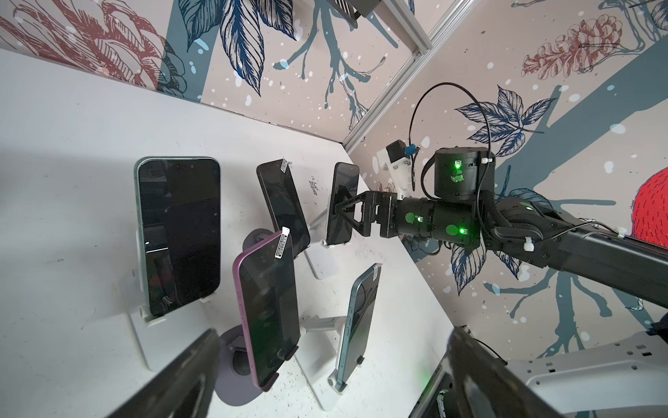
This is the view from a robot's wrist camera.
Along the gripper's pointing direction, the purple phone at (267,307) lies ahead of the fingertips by 11 cm.
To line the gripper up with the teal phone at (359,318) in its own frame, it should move 4 cm right and 17 cm down.
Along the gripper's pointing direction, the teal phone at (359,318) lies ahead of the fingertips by 15 cm.
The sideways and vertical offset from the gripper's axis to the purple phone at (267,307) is 6 cm left and 10 cm down.
